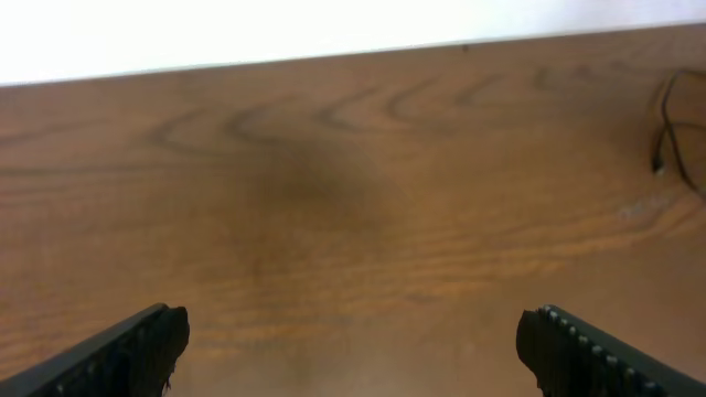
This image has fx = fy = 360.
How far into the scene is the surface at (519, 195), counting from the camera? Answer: 447 mm
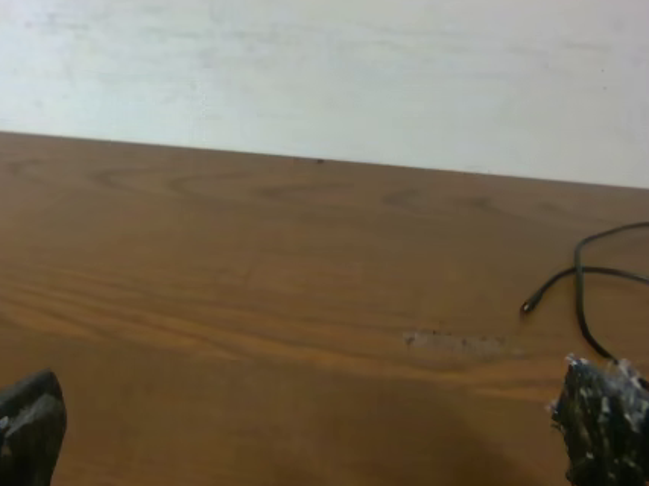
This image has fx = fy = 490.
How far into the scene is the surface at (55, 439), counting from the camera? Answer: 90 mm
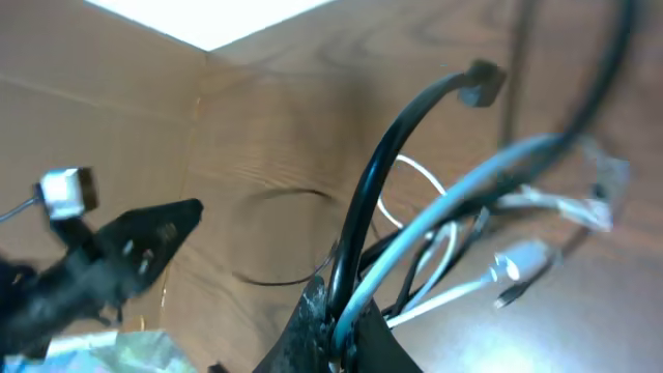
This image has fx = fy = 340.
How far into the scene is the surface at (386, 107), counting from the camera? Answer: 471 mm
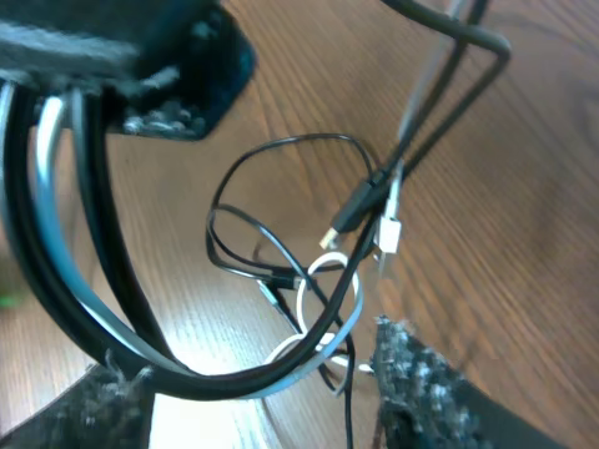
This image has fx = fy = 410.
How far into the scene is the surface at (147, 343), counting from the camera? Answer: 85 mm
